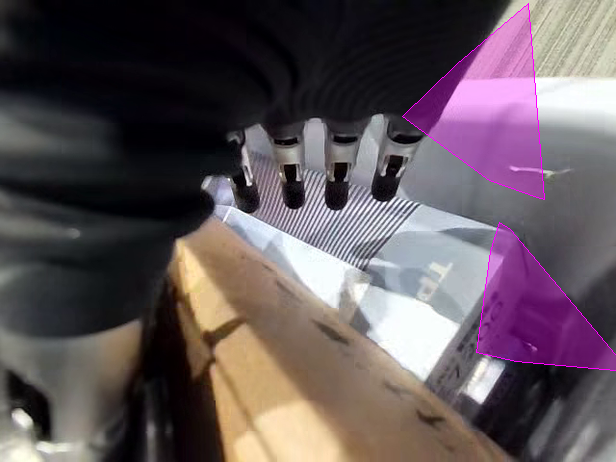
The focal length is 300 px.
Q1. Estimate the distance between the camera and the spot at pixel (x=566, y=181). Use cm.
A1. 14 centimeters

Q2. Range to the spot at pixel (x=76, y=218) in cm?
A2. 5 centimeters

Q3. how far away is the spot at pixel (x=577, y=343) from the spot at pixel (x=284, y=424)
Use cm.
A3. 22 centimeters

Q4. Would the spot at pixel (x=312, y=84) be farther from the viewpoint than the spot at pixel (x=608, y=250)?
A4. Nope

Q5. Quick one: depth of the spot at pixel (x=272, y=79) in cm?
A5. 6 centimeters

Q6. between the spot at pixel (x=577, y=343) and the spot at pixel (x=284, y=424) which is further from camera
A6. The spot at pixel (x=577, y=343)

